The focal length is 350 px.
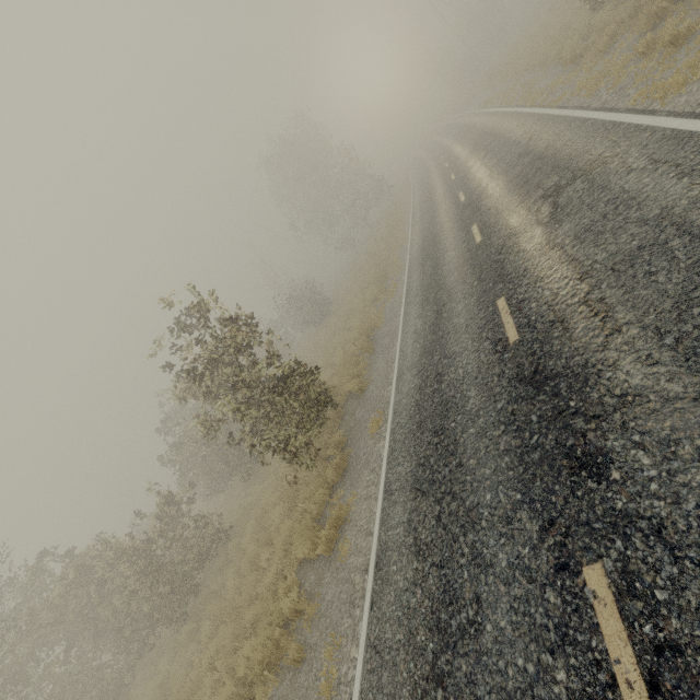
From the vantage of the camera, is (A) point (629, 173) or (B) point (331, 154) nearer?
(A) point (629, 173)

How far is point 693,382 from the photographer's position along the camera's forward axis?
10.5ft

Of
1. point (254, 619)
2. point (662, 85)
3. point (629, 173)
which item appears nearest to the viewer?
point (629, 173)

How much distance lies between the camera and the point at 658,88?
6.78m

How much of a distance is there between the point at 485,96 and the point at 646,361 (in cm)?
3182

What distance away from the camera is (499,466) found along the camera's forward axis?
180 inches

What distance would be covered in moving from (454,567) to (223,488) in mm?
19818

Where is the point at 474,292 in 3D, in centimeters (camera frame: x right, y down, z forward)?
(291, -135, 820)

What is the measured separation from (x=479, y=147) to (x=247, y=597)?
20387 millimetres

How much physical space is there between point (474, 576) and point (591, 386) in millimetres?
2568

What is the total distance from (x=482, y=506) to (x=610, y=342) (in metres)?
2.54

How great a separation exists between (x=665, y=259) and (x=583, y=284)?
1016mm

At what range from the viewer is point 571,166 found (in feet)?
25.5

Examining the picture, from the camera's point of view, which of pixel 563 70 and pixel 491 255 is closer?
pixel 491 255

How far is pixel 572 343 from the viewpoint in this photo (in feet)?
15.4

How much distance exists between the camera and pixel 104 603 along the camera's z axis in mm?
13984

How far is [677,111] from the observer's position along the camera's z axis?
5980 mm

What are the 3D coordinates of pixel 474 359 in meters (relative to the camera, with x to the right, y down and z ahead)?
(2.33, 0.17, 6.57)

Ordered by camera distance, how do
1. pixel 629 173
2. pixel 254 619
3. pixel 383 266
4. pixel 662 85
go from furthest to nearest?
pixel 383 266
pixel 254 619
pixel 662 85
pixel 629 173

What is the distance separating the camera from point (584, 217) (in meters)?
6.19

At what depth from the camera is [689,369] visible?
3293 millimetres

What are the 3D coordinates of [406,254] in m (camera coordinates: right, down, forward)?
(2.99, -5.08, 18.58)

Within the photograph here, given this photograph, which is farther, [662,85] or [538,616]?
[662,85]
